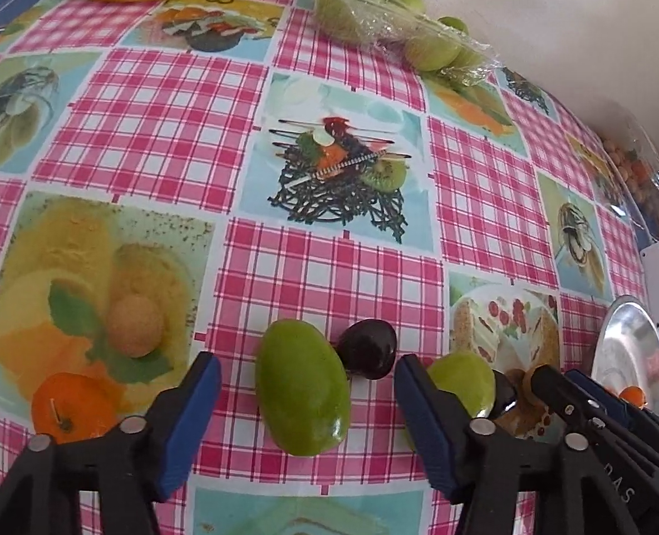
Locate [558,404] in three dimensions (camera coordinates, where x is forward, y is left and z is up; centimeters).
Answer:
(13.8, -12.0, -7.0)

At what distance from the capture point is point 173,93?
0.18 meters

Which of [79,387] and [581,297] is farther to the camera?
[581,297]

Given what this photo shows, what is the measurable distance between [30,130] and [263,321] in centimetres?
18.8

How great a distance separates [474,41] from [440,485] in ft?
1.01

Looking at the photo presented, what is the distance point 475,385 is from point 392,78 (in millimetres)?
230

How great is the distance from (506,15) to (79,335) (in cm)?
50.5

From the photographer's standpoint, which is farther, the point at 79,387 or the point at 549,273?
the point at 549,273

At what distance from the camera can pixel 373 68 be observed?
0.24 metres

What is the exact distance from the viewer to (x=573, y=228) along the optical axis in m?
0.26

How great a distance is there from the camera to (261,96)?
7.67 inches

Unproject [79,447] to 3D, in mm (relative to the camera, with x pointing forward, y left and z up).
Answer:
(58, 60, -45)

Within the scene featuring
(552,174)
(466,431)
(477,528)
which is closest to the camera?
(477,528)

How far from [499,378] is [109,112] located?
0.880 feet

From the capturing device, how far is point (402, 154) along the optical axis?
0.704ft

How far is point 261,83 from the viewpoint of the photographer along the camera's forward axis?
19.9cm

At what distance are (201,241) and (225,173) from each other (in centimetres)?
4.1

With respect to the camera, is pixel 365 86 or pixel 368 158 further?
pixel 365 86

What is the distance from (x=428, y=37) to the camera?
8.68 inches

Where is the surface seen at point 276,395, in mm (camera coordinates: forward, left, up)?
(115, 18, -46)

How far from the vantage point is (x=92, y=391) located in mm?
98

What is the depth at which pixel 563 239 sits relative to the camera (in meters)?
0.25

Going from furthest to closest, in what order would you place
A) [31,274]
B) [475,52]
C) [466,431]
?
[475,52] → [31,274] → [466,431]
